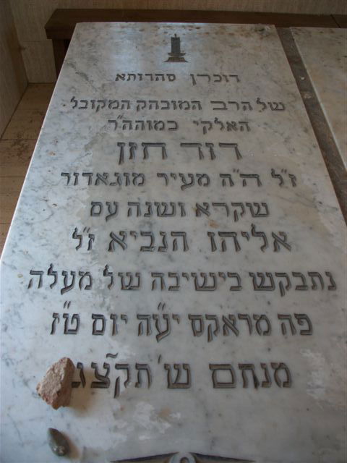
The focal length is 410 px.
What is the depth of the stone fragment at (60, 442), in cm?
75.4
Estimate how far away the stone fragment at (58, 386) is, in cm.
80.9
